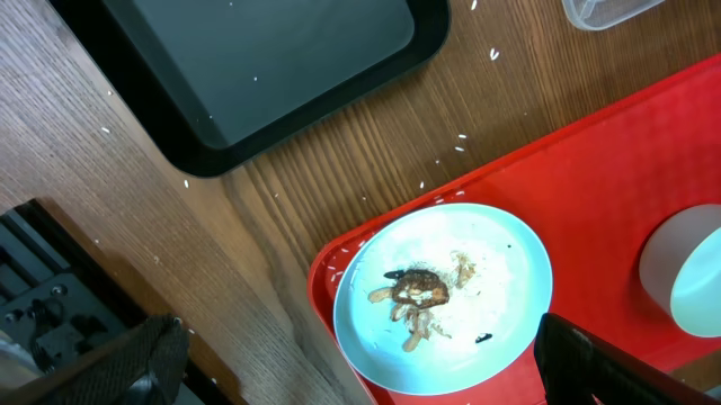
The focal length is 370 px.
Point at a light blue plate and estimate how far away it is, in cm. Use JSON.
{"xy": [426, 371], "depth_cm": 33.5}
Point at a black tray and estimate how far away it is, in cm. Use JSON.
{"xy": [206, 142], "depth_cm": 25.1}
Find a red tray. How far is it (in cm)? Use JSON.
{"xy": [622, 169], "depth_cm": 30.1}
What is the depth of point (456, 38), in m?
0.252
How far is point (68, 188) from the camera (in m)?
0.254
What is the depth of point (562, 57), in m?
0.266
